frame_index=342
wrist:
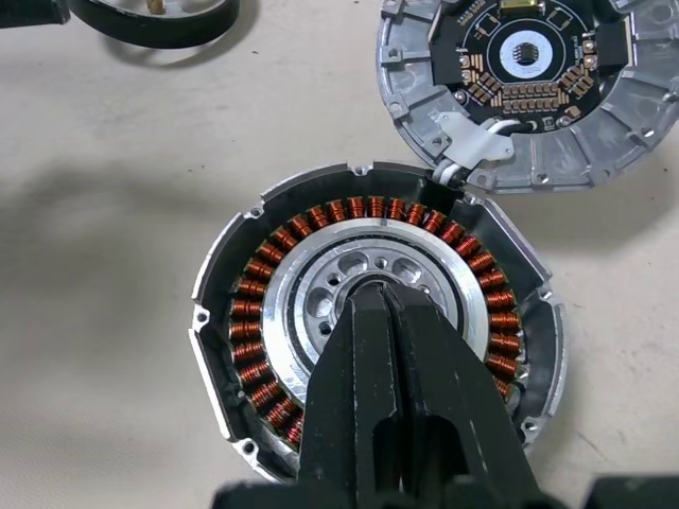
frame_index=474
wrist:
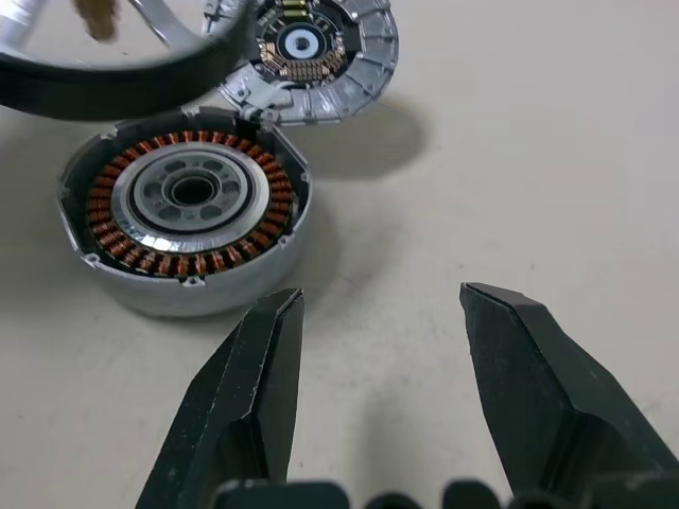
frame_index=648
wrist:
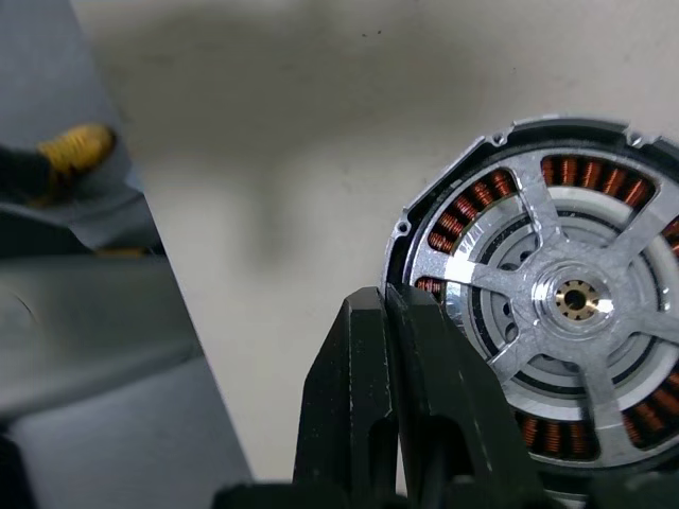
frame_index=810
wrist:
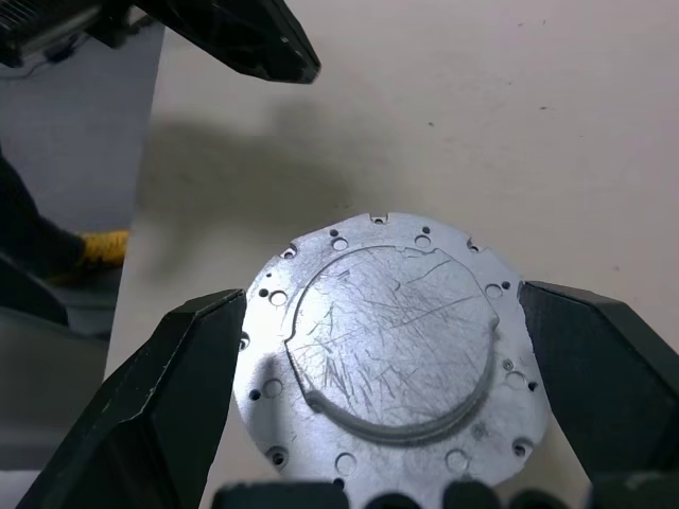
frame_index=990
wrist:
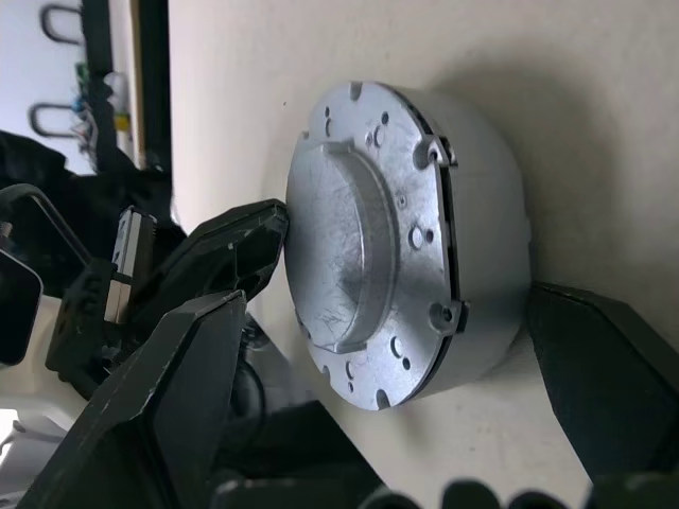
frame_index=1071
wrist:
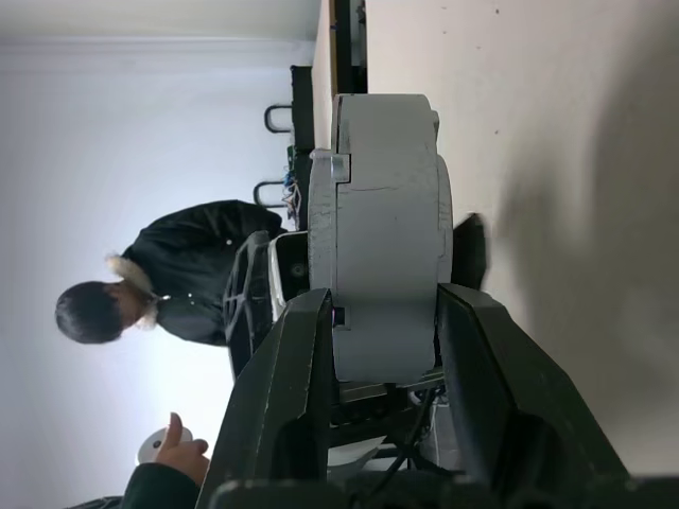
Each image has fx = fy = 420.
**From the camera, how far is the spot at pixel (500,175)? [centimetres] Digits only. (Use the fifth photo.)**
8.6

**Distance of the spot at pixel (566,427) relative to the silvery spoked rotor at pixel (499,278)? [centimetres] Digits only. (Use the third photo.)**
3.7

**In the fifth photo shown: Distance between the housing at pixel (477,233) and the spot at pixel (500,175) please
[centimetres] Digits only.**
1.4

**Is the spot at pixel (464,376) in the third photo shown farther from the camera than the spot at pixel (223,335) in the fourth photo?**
no

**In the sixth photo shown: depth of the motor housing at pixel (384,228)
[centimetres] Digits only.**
9.3

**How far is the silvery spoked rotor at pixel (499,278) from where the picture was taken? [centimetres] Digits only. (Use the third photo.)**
10.0

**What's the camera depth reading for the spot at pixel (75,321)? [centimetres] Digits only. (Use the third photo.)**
23.0

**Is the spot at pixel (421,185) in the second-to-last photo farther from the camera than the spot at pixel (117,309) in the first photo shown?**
no

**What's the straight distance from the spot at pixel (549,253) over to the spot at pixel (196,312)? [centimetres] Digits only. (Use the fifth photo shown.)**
8.2

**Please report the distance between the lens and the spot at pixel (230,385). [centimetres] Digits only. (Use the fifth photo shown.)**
9.2

